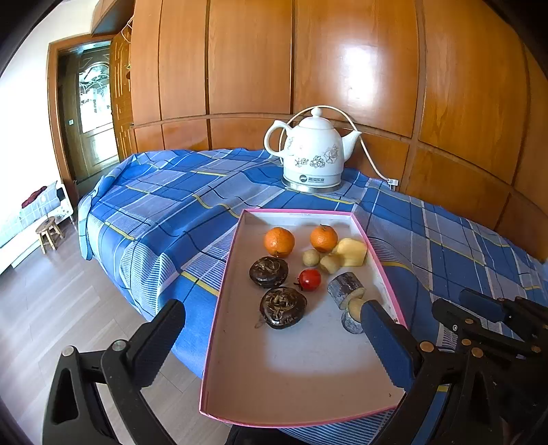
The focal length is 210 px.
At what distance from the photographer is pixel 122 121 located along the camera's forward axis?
1657mm

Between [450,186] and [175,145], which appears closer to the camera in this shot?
[450,186]

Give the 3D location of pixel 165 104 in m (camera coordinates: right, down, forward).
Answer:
(-0.547, -0.688, 0.814)

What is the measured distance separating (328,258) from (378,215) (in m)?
0.216

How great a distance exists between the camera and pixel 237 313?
221 millimetres

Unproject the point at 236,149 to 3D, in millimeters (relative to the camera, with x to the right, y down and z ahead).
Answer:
(-144, -357, 775)

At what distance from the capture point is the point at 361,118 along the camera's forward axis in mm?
498

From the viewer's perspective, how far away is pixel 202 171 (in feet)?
1.970

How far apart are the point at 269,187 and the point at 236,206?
0.404 ft

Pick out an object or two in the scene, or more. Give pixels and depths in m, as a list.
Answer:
- pink-rimmed tray (251, 359): 0.177 m

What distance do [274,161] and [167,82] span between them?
748 mm

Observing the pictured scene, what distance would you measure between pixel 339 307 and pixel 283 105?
2.099 feet

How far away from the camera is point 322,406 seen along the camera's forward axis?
137 mm

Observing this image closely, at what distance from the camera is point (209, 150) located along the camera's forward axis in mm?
776

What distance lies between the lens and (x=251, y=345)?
190 millimetres

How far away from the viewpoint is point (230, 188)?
18.65 inches

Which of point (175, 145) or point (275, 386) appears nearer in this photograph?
point (275, 386)

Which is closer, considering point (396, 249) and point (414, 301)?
point (414, 301)
